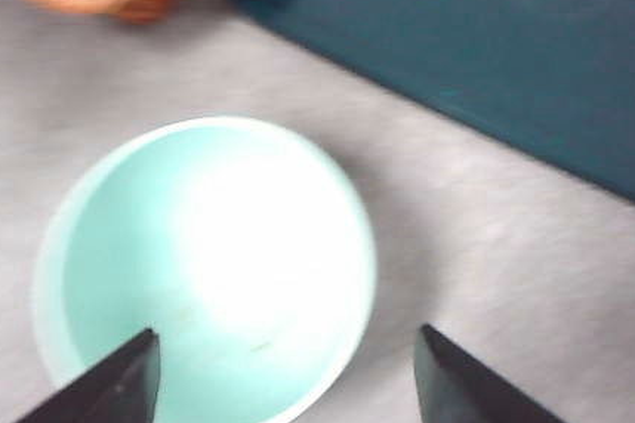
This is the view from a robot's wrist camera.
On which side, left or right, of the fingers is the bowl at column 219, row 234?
Left, that's it.
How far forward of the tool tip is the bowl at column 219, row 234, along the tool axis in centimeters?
It's 16.8 cm.
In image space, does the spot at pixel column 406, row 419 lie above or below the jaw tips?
In the 2D image, the spot at pixel column 406, row 419 is below the jaw tips.
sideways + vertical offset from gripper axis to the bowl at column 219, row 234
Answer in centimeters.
You'd move 3.0 cm to the left and 5.6 cm down.
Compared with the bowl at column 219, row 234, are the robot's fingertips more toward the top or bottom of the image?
The robot's fingertips are nearer the bottom of the image than the bowl at column 219, row 234.
